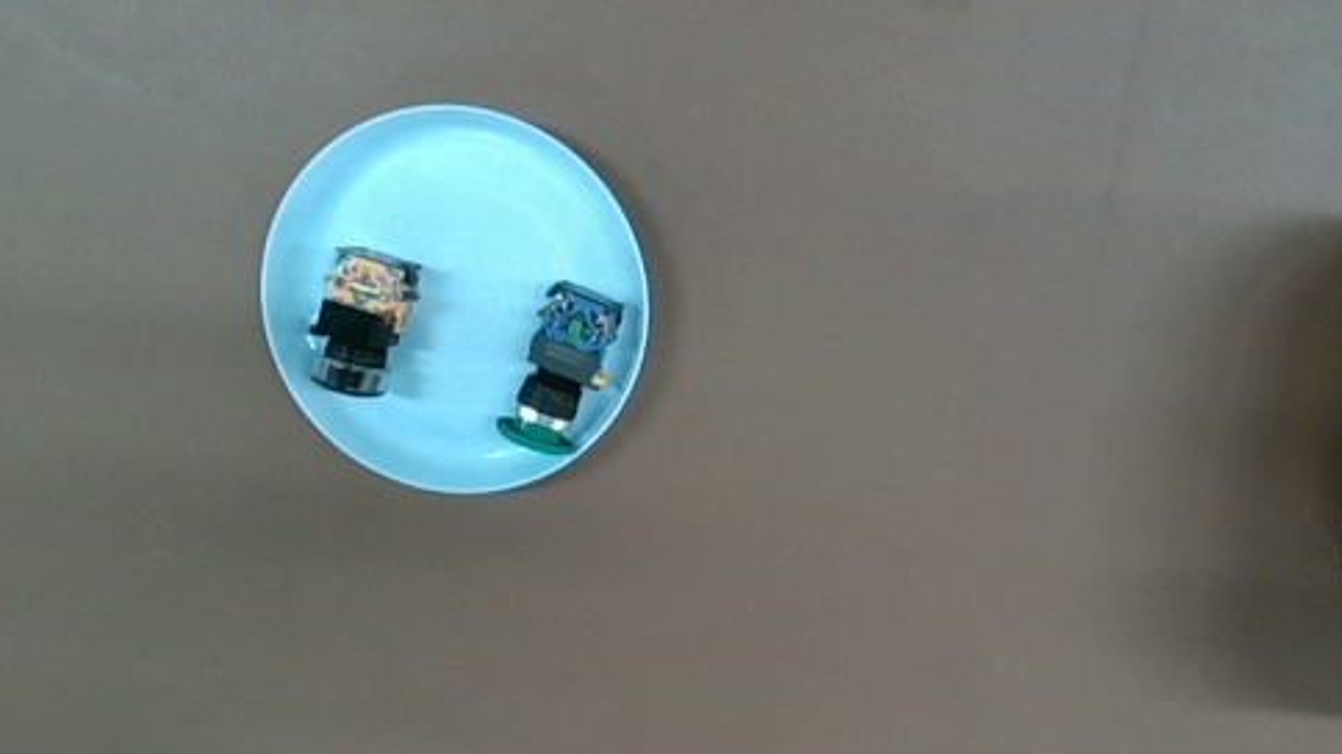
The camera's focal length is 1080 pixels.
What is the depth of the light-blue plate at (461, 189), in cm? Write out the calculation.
Real size ≈ 18.4 cm
Opposite edges: (454, 106), (454, 492)
Size in pixels = 492 - 106 = 386 px
Distance = focal length · real size / size in pixels = 1080 · 18.4 / 386 = 51.5 cm
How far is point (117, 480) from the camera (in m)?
0.545
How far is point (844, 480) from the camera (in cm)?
53.9
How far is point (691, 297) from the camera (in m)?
0.523
